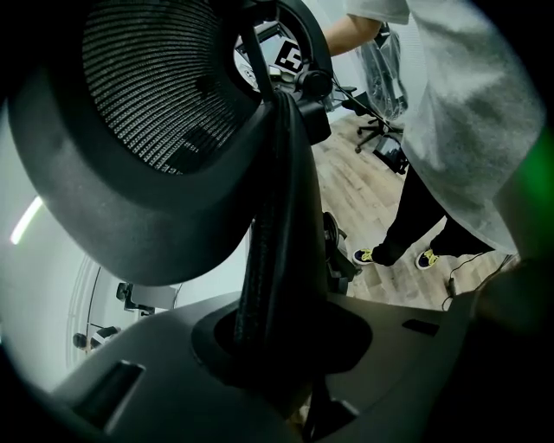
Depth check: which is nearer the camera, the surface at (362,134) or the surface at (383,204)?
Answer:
Of the surface at (362,134) and the surface at (383,204), nearest the camera position is the surface at (383,204).
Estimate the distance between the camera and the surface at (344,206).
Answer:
The distance between the camera and the surface at (344,206) comes out to 109 centimeters.
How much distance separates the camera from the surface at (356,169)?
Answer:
From the viewpoint of this photo, the surface at (356,169) is 116 centimeters away.
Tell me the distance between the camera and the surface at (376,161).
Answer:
As far as I can tell, the surface at (376,161) is 106 centimeters from the camera.
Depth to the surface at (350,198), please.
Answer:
The surface at (350,198) appears at a camera distance of 109 centimeters.
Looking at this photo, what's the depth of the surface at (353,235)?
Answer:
In this image, the depth of the surface at (353,235) is roughly 95 centimeters.
